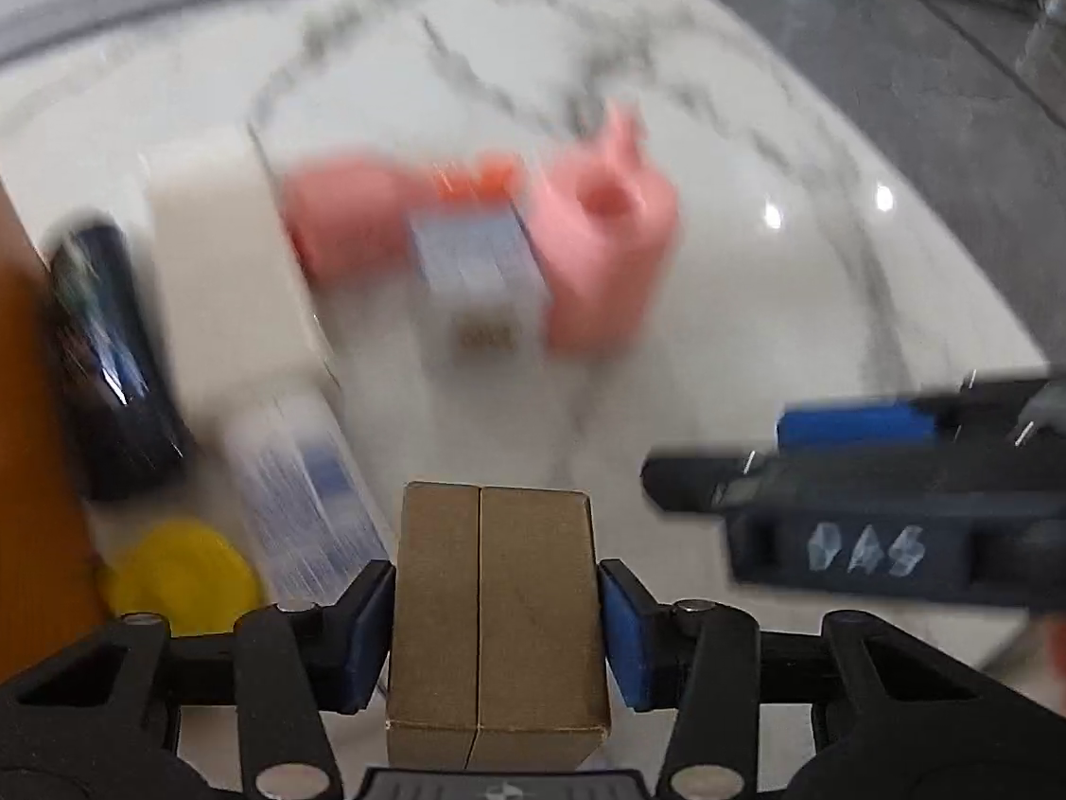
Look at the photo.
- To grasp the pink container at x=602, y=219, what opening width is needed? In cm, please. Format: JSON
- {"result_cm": 5.3}
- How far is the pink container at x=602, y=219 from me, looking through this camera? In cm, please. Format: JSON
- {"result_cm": 23.9}
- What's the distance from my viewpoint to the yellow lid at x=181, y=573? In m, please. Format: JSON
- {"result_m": 0.204}
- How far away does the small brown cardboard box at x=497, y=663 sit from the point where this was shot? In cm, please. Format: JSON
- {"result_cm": 11.9}
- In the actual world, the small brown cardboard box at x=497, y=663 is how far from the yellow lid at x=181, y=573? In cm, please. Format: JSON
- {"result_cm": 13.3}
